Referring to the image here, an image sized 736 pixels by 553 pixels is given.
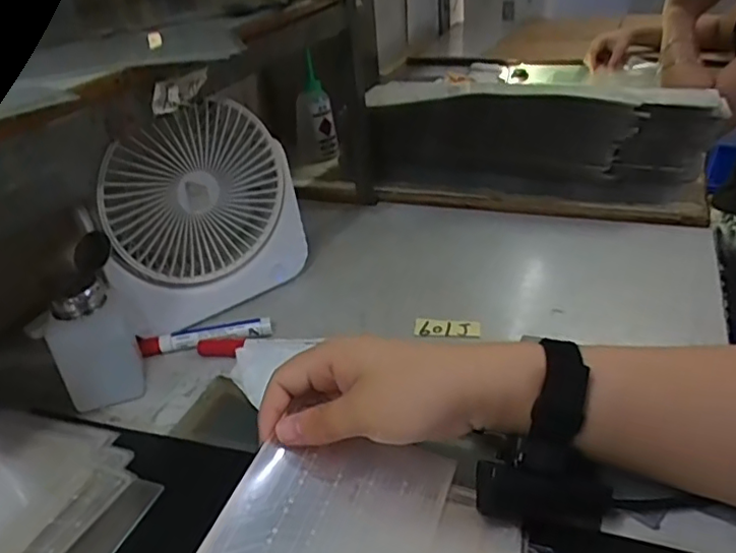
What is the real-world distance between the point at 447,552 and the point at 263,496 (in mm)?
107

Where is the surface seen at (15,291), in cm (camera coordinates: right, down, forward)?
(-36.2, 1.5, 62.1)

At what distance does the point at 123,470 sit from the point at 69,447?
0.155 feet

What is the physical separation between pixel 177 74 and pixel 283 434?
0.795ft

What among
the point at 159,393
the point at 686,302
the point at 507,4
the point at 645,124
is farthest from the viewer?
the point at 507,4

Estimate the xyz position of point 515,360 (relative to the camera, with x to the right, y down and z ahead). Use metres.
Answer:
(0.086, 0.049, 0.351)

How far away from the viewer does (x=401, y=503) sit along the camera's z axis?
357 millimetres

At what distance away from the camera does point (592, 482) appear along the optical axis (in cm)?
34.0

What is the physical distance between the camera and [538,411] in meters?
0.34

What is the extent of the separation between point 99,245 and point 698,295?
1.696ft

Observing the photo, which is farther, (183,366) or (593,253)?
(593,253)

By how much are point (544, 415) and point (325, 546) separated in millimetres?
140

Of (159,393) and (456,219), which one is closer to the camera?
(159,393)

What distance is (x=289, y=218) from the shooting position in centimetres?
59.5

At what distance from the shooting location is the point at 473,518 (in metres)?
0.35

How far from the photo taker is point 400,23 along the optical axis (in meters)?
1.49

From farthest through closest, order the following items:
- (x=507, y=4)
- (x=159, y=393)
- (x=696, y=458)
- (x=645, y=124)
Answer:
(x=507, y=4)
(x=645, y=124)
(x=159, y=393)
(x=696, y=458)

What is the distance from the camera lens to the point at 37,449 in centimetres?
41.2

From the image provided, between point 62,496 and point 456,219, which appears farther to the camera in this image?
point 456,219

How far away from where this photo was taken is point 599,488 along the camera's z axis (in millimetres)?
342

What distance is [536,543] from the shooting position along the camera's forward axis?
13.42 inches

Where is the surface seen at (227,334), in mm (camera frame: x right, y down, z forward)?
(-124, 52, 534)

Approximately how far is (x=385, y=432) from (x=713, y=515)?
19.3cm
